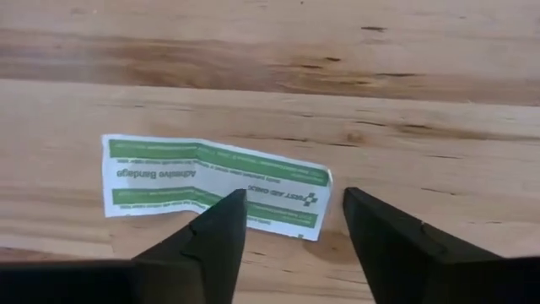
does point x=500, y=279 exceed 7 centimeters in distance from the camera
No.
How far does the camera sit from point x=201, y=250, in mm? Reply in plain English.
Point x=201, y=250 has a depth from the camera of 61 millimeters.
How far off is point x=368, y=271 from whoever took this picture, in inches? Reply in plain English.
The z-distance from the camera to point x=368, y=271 is 3.4 inches.
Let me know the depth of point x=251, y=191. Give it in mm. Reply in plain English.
The estimated depth of point x=251, y=191 from the camera is 111 millimeters.
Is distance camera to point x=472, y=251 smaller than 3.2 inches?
Yes.
